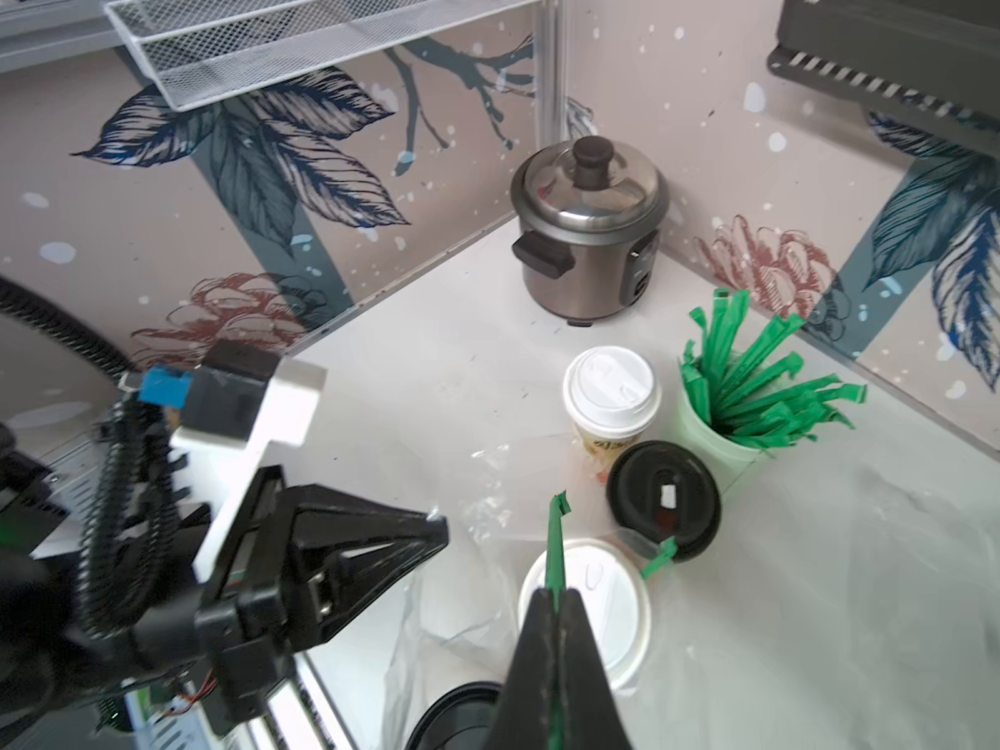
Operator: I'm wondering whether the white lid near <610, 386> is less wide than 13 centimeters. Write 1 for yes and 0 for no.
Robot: 1
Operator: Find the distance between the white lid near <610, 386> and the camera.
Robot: ~37.0 centimeters
